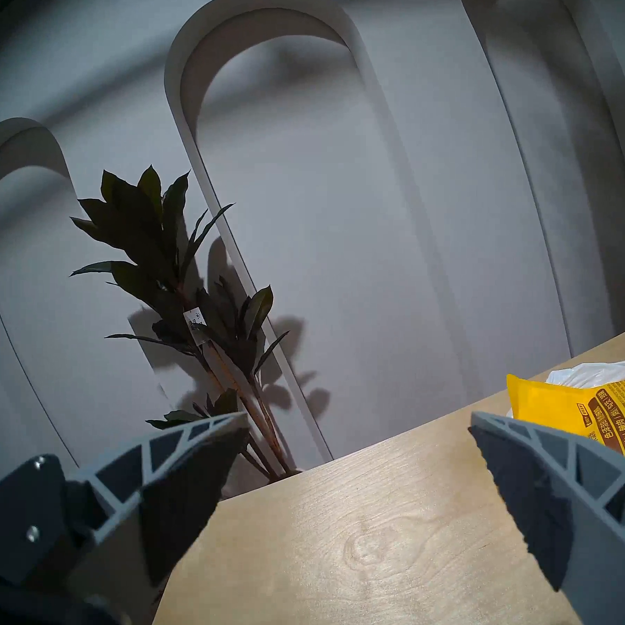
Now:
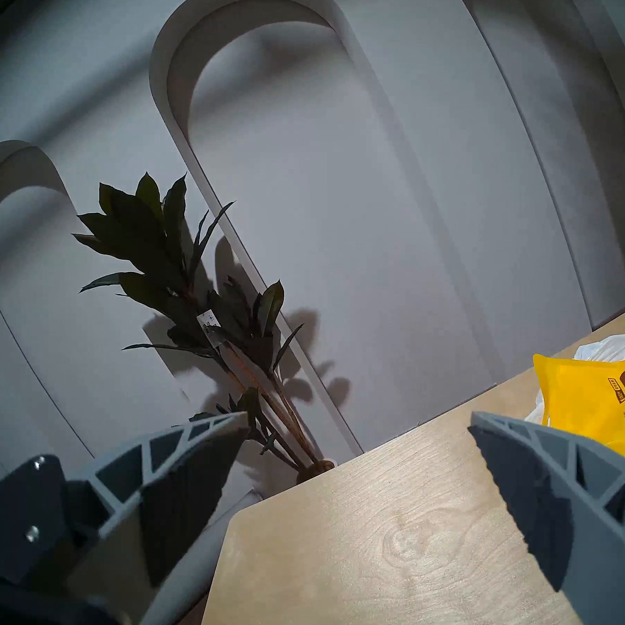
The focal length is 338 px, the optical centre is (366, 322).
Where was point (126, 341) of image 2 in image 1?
[110, 329]
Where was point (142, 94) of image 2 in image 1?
[156, 89]
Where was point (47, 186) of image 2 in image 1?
[50, 168]
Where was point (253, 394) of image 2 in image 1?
[231, 396]
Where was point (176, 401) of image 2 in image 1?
[154, 397]
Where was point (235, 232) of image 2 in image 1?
[231, 234]
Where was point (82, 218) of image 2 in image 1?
[82, 202]
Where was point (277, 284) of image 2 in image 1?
[267, 290]
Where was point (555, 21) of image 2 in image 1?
[564, 61]
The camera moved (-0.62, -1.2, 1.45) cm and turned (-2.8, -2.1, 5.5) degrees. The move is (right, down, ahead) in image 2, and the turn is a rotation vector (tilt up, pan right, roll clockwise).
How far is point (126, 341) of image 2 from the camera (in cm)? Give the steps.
In image 1: (110, 329)
Lens distortion: too large to triangulate
Estimated depth ≈ 143.7 cm
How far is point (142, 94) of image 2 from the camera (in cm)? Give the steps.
In image 1: (156, 89)
Lens distortion: too large to triangulate
Estimated depth ≈ 109.5 cm
